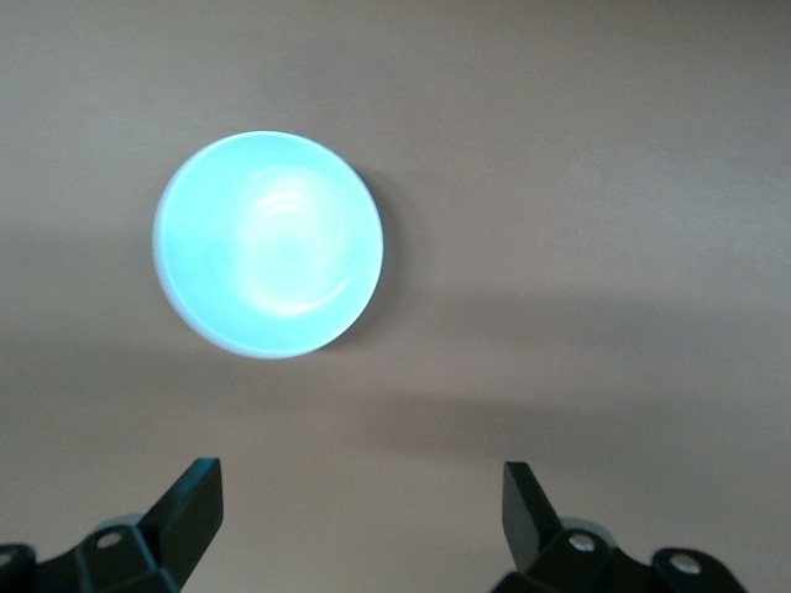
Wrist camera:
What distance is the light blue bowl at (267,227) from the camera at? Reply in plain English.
The light blue bowl at (267,227) has a depth from the camera of 293 millimetres.

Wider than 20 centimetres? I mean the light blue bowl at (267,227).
nope

